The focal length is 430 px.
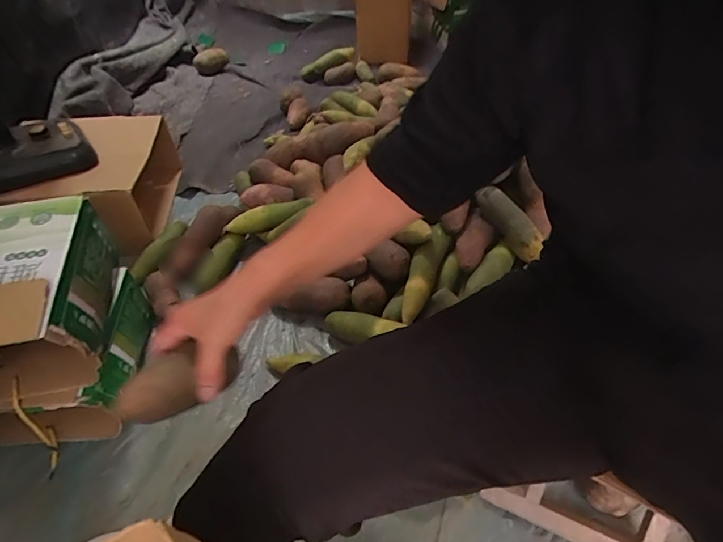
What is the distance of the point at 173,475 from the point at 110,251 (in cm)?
38.1

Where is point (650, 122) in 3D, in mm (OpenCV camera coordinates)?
(133, -69, 199)

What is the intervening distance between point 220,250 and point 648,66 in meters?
0.869

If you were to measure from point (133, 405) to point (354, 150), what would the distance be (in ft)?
2.434

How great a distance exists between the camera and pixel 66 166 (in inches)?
37.87

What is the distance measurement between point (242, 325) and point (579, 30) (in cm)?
34.2

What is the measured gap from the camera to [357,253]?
1.442 ft

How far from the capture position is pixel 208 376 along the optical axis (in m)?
0.402

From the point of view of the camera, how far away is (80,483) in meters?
0.639

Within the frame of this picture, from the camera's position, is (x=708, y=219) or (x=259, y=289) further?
(x=259, y=289)

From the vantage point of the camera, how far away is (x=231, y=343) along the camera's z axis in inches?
16.00

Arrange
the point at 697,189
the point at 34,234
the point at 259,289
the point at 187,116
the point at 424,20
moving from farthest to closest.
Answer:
the point at 424,20
the point at 187,116
the point at 34,234
the point at 259,289
the point at 697,189

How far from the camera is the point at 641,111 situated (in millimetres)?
200

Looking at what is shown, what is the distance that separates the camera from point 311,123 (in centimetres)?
126.8

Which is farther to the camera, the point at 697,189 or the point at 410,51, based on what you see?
the point at 410,51

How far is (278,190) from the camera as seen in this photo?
1000 millimetres

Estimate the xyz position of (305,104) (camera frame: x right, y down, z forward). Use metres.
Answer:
(-0.193, -0.572, 1.474)

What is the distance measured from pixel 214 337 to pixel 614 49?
0.358m

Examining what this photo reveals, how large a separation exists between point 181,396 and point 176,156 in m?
1.022

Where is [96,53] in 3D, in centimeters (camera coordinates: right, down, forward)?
(-95.5, -78.4, 154.5)

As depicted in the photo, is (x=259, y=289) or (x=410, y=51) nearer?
(x=259, y=289)

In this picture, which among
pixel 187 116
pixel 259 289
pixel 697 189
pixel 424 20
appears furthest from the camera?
pixel 424 20

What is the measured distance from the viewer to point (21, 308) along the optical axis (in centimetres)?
53.9
